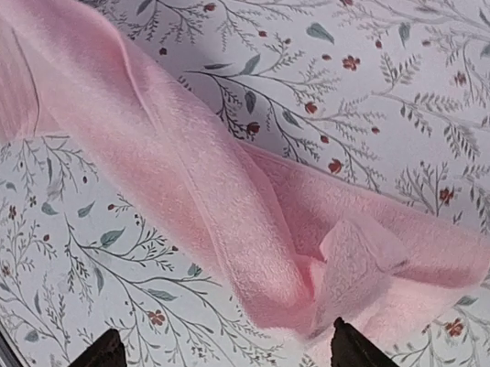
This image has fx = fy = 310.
> from the fingertips, is the pink towel @ <310, 248> under 0.1 m away
Yes or no?
no
